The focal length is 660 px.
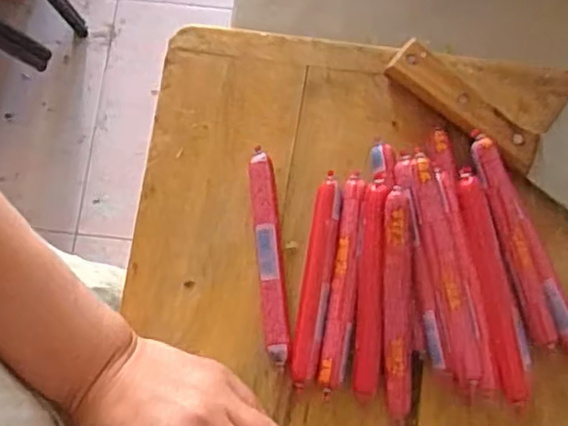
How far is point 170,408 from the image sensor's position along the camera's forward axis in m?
0.352

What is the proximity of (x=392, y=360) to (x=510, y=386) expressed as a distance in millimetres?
71

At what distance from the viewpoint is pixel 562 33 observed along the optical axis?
52.4 cm

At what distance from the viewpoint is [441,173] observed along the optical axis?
0.423 metres

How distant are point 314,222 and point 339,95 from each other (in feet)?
0.299

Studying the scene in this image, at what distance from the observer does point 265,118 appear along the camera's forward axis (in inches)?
17.81

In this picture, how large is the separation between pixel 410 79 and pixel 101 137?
1.042 m

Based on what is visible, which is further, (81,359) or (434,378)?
(434,378)

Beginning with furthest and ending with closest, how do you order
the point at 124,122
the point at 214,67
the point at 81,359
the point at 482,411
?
the point at 124,122 → the point at 214,67 → the point at 482,411 → the point at 81,359

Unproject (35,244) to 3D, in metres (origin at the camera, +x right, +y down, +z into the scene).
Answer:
(-0.132, 0.017, 0.355)

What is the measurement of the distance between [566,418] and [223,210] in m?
0.256

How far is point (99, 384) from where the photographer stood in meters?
0.365

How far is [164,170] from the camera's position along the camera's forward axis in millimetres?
441

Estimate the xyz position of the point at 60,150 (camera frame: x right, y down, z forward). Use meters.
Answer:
(-0.454, -0.126, 1.353)

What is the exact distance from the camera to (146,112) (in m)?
1.392

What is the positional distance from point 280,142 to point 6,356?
8.42 inches

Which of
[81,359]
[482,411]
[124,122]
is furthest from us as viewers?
[124,122]

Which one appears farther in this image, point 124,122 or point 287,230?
point 124,122

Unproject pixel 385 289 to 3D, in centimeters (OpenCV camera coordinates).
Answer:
(6.2, 4.7, 40.3)

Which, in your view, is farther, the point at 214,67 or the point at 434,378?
the point at 214,67

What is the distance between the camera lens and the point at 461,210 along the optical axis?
41.4cm

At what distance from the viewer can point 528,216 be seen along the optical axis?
431 mm

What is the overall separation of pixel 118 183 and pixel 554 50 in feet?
3.301
